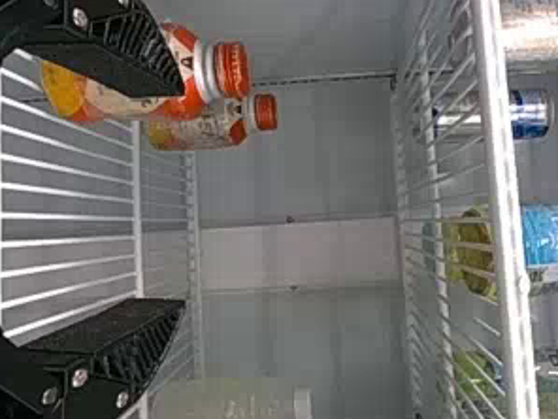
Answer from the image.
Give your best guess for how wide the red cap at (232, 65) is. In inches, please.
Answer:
approx. 0.8 in
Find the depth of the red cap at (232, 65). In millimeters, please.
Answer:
approx. 277 mm
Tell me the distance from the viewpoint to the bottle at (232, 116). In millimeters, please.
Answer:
approx. 402 mm
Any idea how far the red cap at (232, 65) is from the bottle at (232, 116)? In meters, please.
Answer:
approx. 0.129 m
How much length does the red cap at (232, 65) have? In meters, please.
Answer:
approx. 0.036 m
